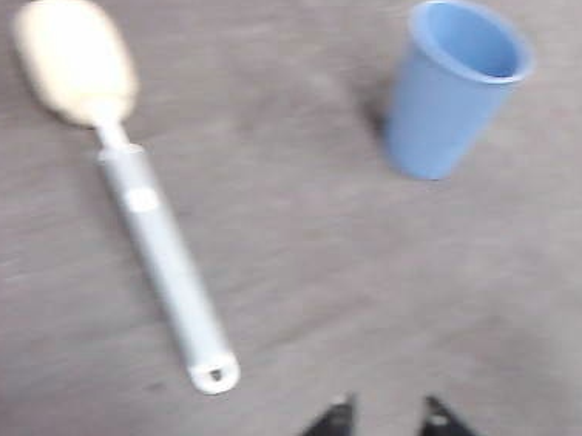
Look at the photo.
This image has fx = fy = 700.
- If this picture were rotated 180 degrees, would the cup end up to the right or left of the grey handle?
= left
- After rotating the image a quarter turn to the right, would the cup sit above or below the grey handle?
= below
- With image rows numbered from the top starting at zero, is the row number of the cup larger than that of the grey handle?
= no
